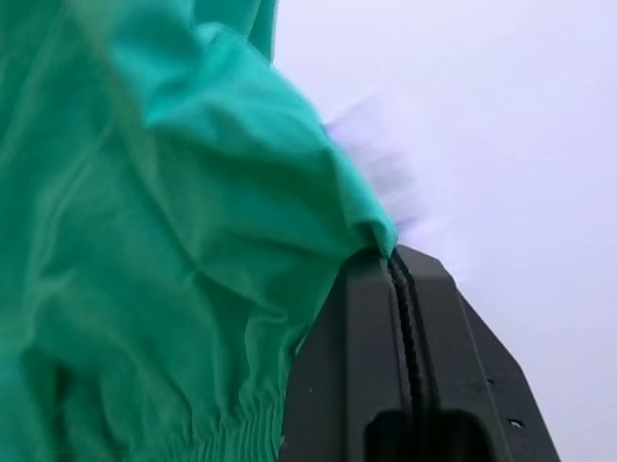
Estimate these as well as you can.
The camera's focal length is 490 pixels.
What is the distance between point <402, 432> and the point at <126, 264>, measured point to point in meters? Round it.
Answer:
The direct distance between point <402, 432> and the point at <126, 264> works out to 0.08 metres.
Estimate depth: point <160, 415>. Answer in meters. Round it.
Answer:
The estimated depth of point <160, 415> from the camera is 0.12 metres.
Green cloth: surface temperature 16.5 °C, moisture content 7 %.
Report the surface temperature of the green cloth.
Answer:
The surface temperature of the green cloth is 16.5 °C.
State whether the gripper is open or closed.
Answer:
The gripper is closed.
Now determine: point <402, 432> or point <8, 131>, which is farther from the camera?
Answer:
In terms of distance to the camera, between point <402, 432> and point <8, 131> the larger belongs to point <8, 131>.
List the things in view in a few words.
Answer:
Green gathered cloth, black gripper, pale surface
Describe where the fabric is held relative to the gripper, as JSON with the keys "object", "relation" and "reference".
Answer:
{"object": "green fabric", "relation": "between", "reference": "black gripper jaws"}
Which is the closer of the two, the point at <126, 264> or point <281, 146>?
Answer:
Between the point at <126, 264> and point <281, 146>, the one closer to the camera is point <281, 146>.
